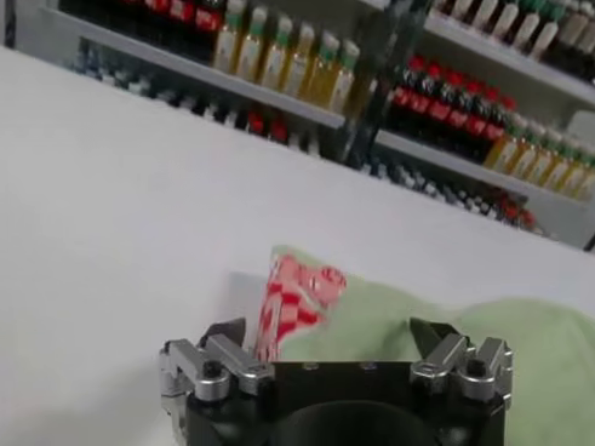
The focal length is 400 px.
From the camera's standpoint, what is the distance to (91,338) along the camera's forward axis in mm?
222

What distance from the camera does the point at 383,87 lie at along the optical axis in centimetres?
113.8

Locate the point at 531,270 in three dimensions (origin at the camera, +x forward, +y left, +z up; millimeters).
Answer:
(516, -311, -64)

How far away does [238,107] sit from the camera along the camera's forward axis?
4.712ft

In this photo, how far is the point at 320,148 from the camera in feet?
4.676

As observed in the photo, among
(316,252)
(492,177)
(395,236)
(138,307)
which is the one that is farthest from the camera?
(492,177)

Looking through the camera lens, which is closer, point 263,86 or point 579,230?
point 263,86

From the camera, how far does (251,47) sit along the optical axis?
1171 millimetres

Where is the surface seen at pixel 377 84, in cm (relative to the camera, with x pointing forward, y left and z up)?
(113.4, -22.9, 39.6)

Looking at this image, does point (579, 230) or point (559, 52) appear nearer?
point (559, 52)

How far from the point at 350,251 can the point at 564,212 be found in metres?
1.558

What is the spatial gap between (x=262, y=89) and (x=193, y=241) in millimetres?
967

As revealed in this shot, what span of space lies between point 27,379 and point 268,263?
18.2 cm

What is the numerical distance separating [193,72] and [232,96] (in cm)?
28.3

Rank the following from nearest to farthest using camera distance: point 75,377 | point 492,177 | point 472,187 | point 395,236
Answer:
1. point 75,377
2. point 395,236
3. point 492,177
4. point 472,187

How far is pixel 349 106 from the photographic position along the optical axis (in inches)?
49.10

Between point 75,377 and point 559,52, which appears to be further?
point 559,52

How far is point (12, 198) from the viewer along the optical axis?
0.293m

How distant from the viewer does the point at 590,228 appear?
1.414 meters

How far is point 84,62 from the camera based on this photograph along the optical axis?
1.278 metres

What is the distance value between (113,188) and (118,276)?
0.111 m

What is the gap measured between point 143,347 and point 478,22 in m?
1.343

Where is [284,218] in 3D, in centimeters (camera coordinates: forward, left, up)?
(40.4, 1.3, 0.4)
